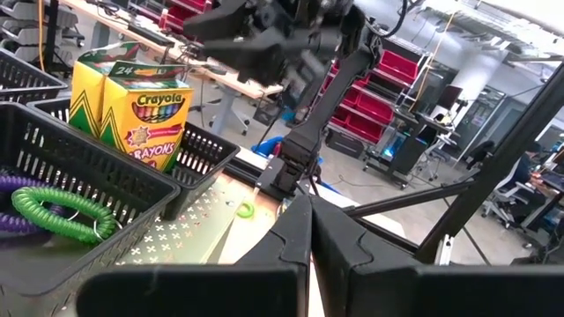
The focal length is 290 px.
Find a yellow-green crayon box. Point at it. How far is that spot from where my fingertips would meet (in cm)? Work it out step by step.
Where the fingertips would meet: pixel (310, 211), depth ≈ 11.0 cm
Yellow-green crayon box: pixel (147, 98), depth ≈ 25.1 cm
Forward = object depth - fingertip depth = 25.1 - 11.0 = 14.1 cm
Right of the fingertips ≈ -13.1 cm
Down from the fingertips ≈ -7.5 cm
Straight-line distance = √(forward² + right² + down²) = √(14.1² + (-13.1)² + (-7.5)²) = 20.7 cm
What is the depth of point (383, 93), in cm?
393.2
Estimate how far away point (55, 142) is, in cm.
22.5
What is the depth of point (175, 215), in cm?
25.5
